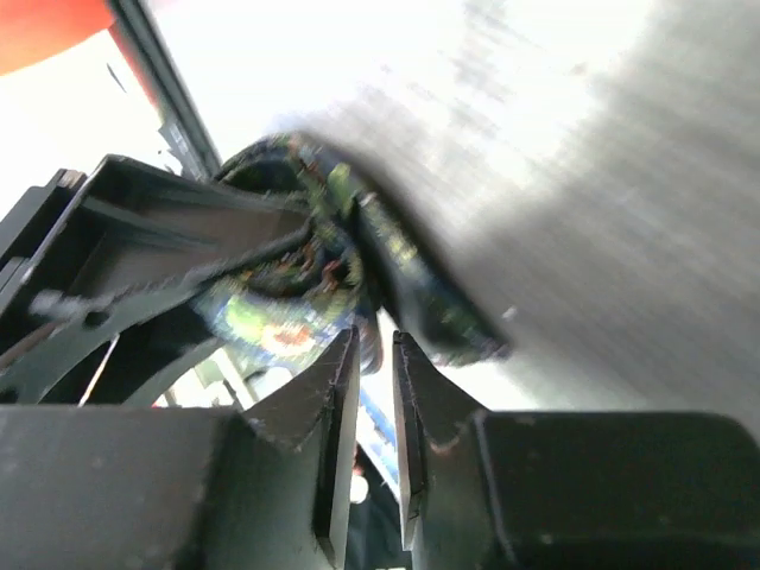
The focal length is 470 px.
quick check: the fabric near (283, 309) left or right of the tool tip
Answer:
Should be left.
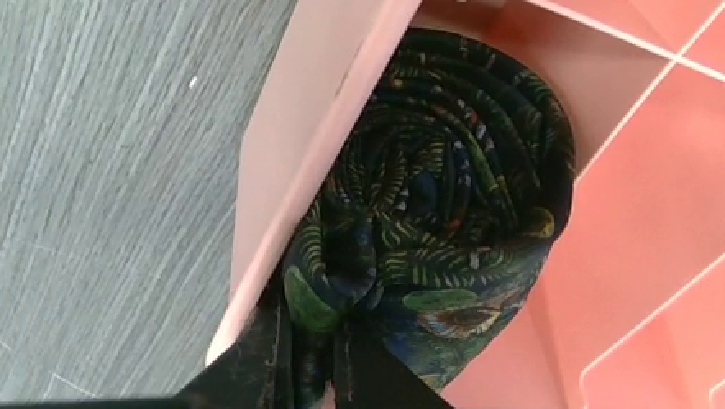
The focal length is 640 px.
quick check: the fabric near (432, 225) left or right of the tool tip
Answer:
Should be right.
